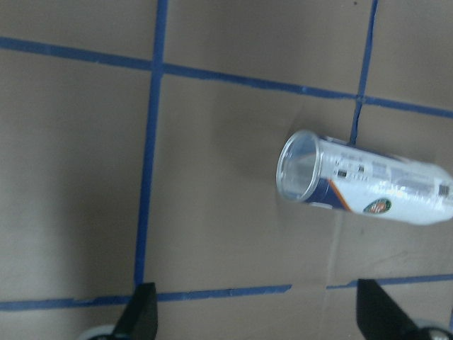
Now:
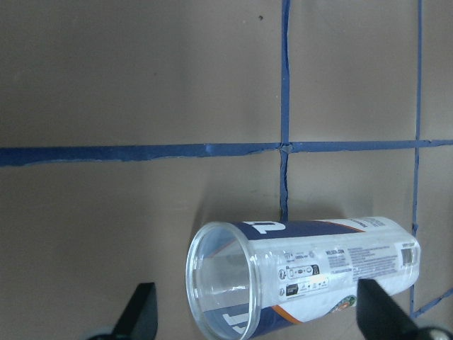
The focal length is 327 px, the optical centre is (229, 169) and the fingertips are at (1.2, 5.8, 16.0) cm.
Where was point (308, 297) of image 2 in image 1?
[353, 183]
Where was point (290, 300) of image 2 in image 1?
[340, 180]
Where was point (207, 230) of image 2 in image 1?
[296, 136]
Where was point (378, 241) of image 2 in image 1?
[418, 171]
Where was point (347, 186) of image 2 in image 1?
[410, 139]
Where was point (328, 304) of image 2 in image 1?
[367, 196]
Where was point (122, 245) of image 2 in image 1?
[245, 138]
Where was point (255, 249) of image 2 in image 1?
[323, 145]
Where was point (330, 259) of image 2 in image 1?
[374, 167]
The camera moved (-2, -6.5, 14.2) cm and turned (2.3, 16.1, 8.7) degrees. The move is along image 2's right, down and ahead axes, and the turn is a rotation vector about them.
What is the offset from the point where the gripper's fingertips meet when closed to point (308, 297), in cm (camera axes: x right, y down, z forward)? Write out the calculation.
In image 1: (353, 183)
Lens distortion: small
Corrected for the turn = (353, 183) rotated by (-2.3, -16.1, -8.7) degrees = (258, 184)
Parallax in y = 184 − 297 = -113 px
Pixels from centre = 184 − 169 = 15 px
Depth = (focal length × move down − pixels from centre × move ahead) ÷ parallax = (327 × (-6.5) − 15 × 14.2) ÷ (-113) = (-2125.5 − 213) ÷ (-113) = -2338.5 ÷ (-113) = 20.7 cm
Right of the camera = (x − centre x) × depth ÷ focal length = (308 − 229) × 20.7 ÷ 327 = 5.0 cm
Down from the camera = (y − centre y) × depth ÷ focal length = (297 − 169) × 20.7 ÷ 327 = 8.1 cm
From the fingertips = (right, down, depth) − fingertips = (5.0, 8.1, 20.7) − (1.2, 5.8, 16.0) = (3.8, 2.3, 4.7) cm
Would the fingertips close on that exact spot? no
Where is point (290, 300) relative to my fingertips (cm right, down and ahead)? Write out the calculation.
In image 1: (340, 180)
Lens distortion: small
Corrected for the turn = (340, 180) rotated by (-2.3, -16.1, -8.7) degrees = (246, 183)
Parallax in y = 183 − 300 = -117 px
Pixels from centre = 183 − 169 = 14 px
Depth = (focal length × move down − pixels from centre × move ahead) ÷ parallax = (327 × (-6.5) − 14 × 14.2) ÷ (-117) = (-2125.5 − 198.8) ÷ (-117) = -2324.3 ÷ (-117) = 19.9 cm
Right of the camera = (x − centre x) × depth ÷ focal length = (290 − 229) × 19.9 ÷ 327 = 3.7 cm
Down from the camera = (y − centre y) × depth ÷ focal length = (300 − 169) × 19.9 ÷ 327 = 8.0 cm
From the fingertips = (right, down, depth) − fingertips = (3.7, 8.0, 19.9) − (1.2, 5.8, 16.0) = (2.5, 2.2, 3.9) cm
Would the fingertips close on that exact spot? no
